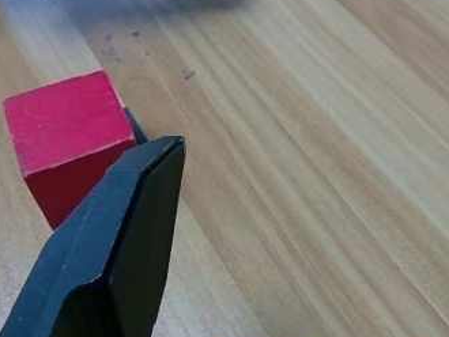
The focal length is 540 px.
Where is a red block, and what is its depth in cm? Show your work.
Position in the image: (71, 131)
Opposite edges: (20, 168), (127, 119)
Apparent span = √((127 − 20)² + (168 − 119)²) = 118 px
Physical span ≈ 3.9 cm
Depth = focal length × physical span / apparent span = 540 × 3.9 / 118 = 17.8 cm
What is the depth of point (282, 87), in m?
0.27
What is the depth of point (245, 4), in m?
0.31
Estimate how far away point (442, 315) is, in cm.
19.5
